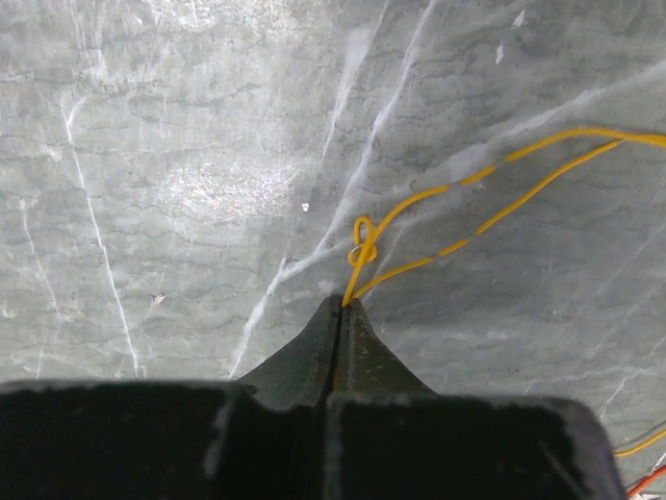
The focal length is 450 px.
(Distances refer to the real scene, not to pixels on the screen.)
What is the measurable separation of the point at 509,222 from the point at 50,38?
0.135 metres

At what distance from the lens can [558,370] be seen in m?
0.157

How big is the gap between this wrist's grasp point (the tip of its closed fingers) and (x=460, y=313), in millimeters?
39

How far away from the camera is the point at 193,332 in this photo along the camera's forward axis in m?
0.163

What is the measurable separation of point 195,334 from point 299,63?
0.326 feet

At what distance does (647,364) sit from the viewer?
153 millimetres

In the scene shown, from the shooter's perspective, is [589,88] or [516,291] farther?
[516,291]

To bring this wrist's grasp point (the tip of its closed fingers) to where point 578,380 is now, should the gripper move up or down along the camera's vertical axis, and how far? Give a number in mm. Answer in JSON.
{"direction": "down", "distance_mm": 30}

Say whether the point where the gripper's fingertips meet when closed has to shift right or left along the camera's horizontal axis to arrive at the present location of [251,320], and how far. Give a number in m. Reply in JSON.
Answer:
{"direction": "left", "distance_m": 0.032}

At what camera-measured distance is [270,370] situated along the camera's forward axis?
0.283ft

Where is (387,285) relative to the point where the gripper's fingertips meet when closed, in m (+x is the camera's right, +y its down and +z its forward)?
(0.014, -0.007, -0.002)

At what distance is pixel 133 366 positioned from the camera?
0.173 meters

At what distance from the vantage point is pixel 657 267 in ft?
0.444

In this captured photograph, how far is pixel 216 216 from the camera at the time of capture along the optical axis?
141 mm

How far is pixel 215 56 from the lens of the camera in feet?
0.390

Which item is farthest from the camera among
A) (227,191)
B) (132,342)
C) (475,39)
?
(132,342)

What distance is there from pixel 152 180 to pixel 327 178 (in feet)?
0.171

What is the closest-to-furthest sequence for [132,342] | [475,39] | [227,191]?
[475,39], [227,191], [132,342]

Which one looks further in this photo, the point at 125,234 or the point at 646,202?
the point at 125,234

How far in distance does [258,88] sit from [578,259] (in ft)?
0.357

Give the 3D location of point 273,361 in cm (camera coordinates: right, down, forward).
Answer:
(-1.2, 2.2, 9.1)

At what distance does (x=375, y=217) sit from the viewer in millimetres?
136

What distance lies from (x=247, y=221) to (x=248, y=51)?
48 millimetres

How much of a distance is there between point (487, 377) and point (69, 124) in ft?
0.518

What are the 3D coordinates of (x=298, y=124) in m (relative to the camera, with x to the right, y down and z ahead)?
(-0.009, -0.035, 0.125)

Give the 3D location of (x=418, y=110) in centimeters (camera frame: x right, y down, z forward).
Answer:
(2.3, -3.8, 12.0)
